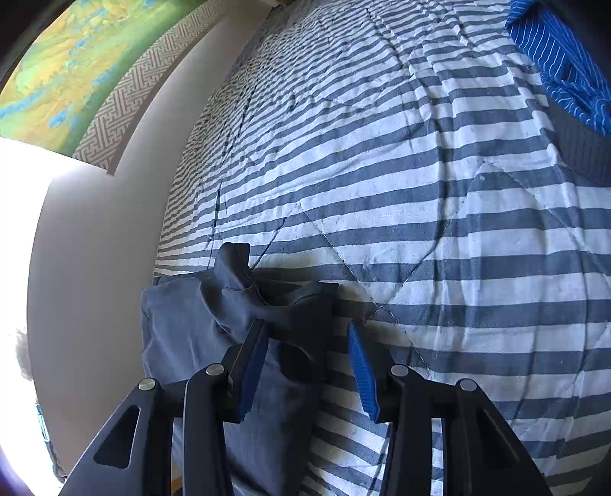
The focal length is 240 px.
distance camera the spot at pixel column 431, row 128 4.9 inches
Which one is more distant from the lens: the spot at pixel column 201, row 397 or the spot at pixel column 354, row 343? the spot at pixel column 354, row 343
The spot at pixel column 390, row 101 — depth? 6.0 inches
